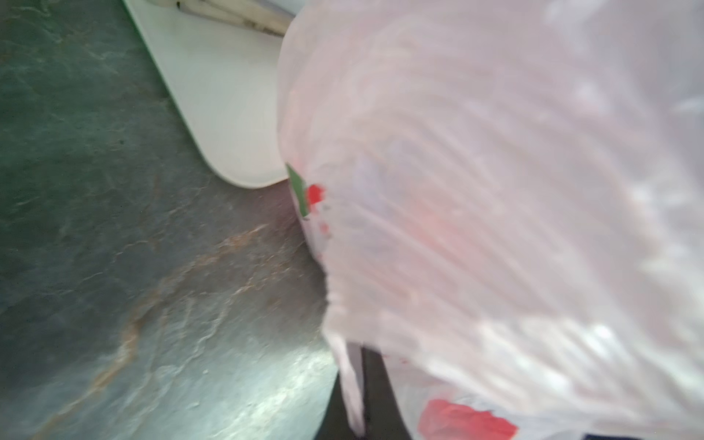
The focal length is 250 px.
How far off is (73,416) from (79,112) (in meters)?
0.151

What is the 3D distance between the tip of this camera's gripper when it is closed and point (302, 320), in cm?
12.0

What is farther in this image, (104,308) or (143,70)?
(143,70)

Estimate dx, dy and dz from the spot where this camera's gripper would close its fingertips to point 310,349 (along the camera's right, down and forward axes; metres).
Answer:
(-0.036, 0.051, 0.108)

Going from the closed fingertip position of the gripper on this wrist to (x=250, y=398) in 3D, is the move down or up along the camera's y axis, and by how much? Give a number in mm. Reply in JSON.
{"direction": "down", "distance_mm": 65}

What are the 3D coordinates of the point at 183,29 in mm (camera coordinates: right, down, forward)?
(-127, -129, 181)

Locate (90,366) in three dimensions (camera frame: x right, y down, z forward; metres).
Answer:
(-0.138, 0.072, 0.128)

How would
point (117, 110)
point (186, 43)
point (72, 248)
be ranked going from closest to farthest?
1. point (72, 248)
2. point (117, 110)
3. point (186, 43)

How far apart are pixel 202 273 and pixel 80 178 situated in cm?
8.1

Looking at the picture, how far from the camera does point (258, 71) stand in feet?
0.702

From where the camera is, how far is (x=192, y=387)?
15.1 centimetres

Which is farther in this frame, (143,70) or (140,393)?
(143,70)

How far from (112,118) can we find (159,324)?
4.76 inches

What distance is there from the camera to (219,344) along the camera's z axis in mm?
164

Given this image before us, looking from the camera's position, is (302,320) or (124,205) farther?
(302,320)

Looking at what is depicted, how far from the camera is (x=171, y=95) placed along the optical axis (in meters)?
0.172

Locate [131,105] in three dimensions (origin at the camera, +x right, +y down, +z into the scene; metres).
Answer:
(-0.144, -0.067, 0.158)

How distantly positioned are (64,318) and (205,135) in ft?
0.403

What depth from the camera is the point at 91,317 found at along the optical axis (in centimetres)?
13.1

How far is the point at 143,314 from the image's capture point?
0.144m

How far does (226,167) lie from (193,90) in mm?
56

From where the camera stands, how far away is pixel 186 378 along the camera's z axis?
15.1cm

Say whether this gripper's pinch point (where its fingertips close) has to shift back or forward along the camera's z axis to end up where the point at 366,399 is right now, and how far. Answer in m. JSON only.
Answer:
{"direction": "back", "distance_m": 0.026}

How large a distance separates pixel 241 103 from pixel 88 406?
195 millimetres

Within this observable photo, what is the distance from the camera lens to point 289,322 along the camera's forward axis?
19.6 cm

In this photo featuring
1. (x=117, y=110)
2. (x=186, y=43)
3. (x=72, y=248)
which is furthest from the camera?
(x=186, y=43)

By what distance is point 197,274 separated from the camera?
163 millimetres
